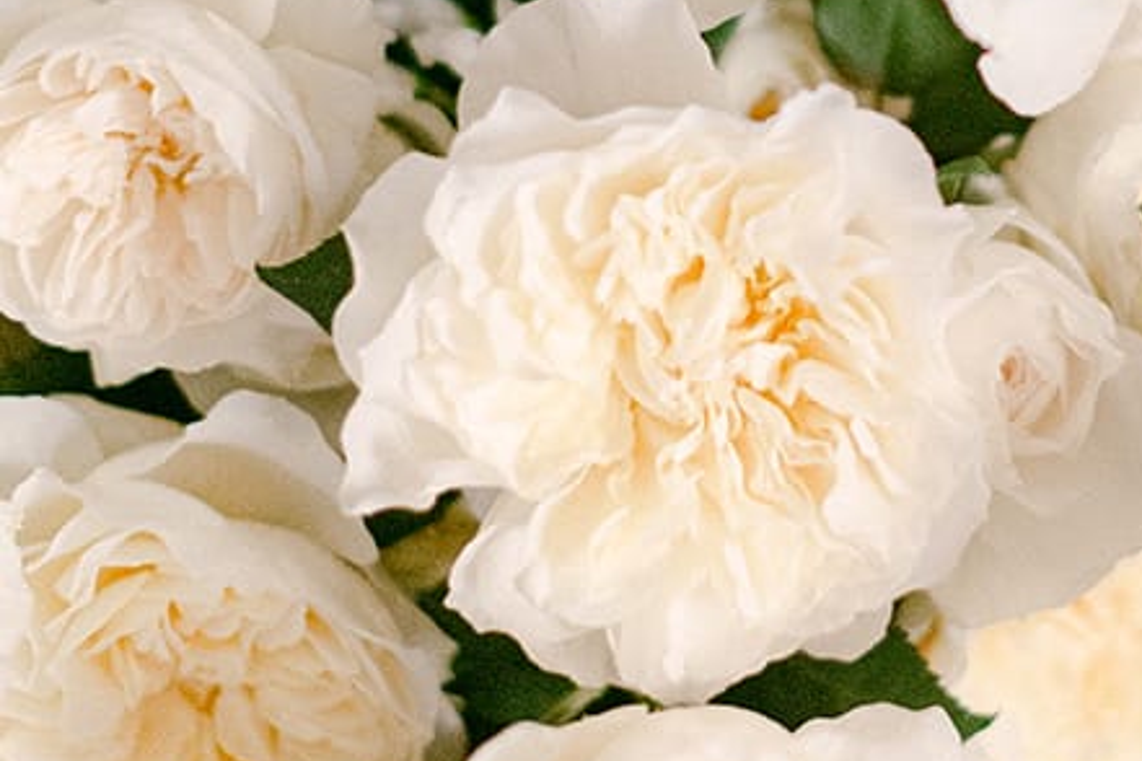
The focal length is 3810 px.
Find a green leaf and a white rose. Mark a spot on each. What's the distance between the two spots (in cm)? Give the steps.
Green leaf: pixel (853, 687), depth: about 56.7 cm
White rose: pixel (669, 355), depth: about 51.5 cm
Gap in the image plane: about 6.0 cm
Depth gap = 56.7 - 51.5 = 5.2 cm
Straight-line distance = sqrt(gap in the image plane^2 + depth gap^2) = sqrt(6.0^2 + 5.2^2) = 7.9 cm
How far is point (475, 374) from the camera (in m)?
0.512
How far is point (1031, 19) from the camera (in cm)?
55.9
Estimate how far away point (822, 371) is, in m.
0.517
